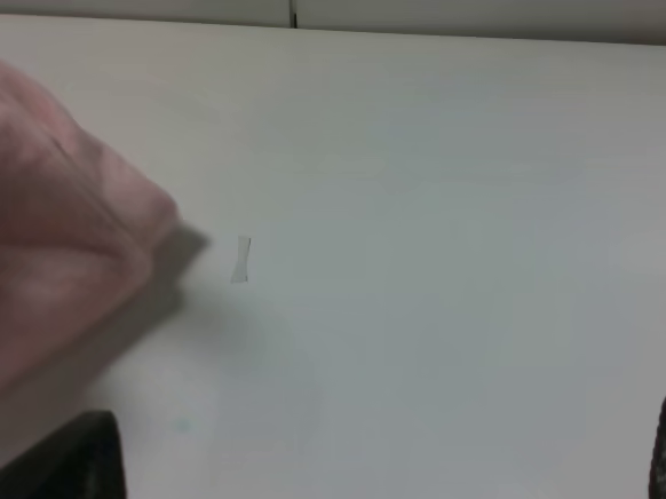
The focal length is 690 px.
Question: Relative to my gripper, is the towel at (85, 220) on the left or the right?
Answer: Left

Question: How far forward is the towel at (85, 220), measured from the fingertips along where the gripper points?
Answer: 18 centimeters

